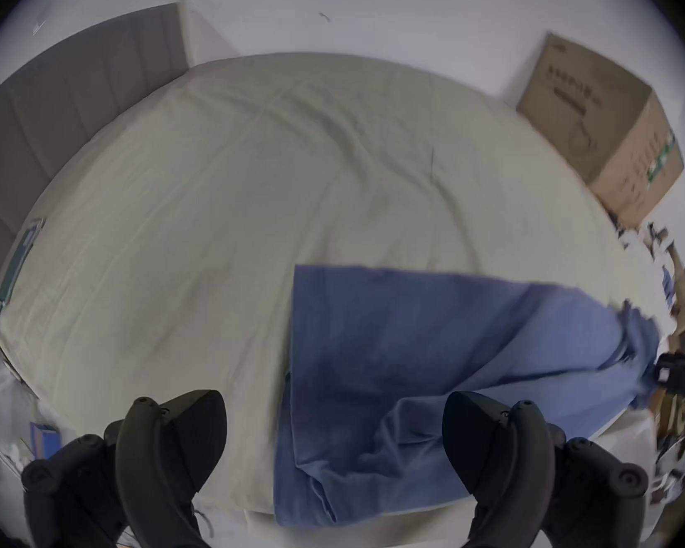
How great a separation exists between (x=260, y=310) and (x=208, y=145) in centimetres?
25.1

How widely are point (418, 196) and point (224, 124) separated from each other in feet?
0.974

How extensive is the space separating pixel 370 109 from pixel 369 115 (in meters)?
0.031

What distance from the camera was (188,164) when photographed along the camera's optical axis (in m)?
0.231

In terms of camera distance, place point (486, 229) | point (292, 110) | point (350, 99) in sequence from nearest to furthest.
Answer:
point (486, 229) < point (292, 110) < point (350, 99)

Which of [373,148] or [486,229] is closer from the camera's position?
[486,229]

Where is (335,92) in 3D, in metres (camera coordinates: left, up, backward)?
(0.011, 0.353, -0.374)

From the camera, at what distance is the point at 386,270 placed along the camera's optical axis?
18.0 centimetres

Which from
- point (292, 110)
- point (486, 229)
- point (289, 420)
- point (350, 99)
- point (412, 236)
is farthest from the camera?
point (350, 99)

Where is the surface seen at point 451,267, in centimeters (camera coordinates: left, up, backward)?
(-9.6, 0.7, -19.4)

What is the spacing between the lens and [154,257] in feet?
0.542

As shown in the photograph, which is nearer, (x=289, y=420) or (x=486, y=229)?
(x=289, y=420)

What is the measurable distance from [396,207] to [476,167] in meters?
0.190

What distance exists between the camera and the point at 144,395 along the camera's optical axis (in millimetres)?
112

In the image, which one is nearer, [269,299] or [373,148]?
[269,299]

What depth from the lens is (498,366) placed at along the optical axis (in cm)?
15.0

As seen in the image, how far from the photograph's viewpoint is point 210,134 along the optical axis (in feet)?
0.881

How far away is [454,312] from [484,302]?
34 mm

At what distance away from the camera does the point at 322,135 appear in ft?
0.903

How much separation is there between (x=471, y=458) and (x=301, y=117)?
0.399 metres

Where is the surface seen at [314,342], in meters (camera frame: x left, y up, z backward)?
(0.018, -0.044, -0.148)

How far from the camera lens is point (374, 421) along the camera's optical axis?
4.97 inches

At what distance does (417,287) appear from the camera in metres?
0.175
